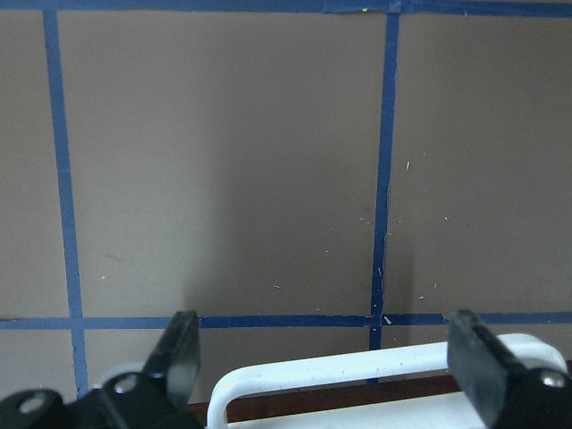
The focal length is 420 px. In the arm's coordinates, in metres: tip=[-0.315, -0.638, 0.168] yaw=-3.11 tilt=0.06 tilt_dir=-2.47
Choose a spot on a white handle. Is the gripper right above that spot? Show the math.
White handle: at (375, 374)
Where the gripper would land: (301, 227)
Gap right in the image: about 0.026 m
Gap up in the image: about -0.037 m
Image right, in the arm's axes = (cos(yaw), sin(yaw)) = (cos(-3.11), sin(-3.11)) = (-1.000, -0.032)
Image up, in the arm's axes = (-sin(yaw), cos(yaw)) = (0.032, -1.000)
Move = gap right * image right + gap up * image up = 0.026 * (-1.000, -0.032) + (-0.037) * (0.032, -1.000) = (-0.027, 0.036) m
Goal = tip + move = (-0.315, -0.638) + (-0.027, 0.036) = (-0.342, -0.602) m
Distance to move = sqrt((-0.027)^2 + 0.036^2) = 0.045 m
Lined up (within 0.02 m)? 0.045 >= 0.02, so no
